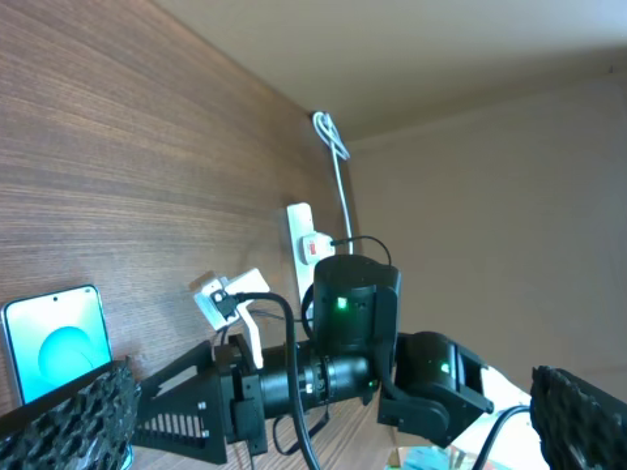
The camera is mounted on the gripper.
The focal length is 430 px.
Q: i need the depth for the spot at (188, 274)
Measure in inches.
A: That's 17.8 inches.
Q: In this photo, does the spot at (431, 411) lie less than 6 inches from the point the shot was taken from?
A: no
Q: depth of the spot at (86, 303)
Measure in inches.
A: Somewhere near 13.0 inches.
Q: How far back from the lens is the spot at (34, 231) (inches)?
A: Its depth is about 12.3 inches.
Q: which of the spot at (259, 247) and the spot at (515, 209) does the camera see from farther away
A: My answer is the spot at (515, 209).
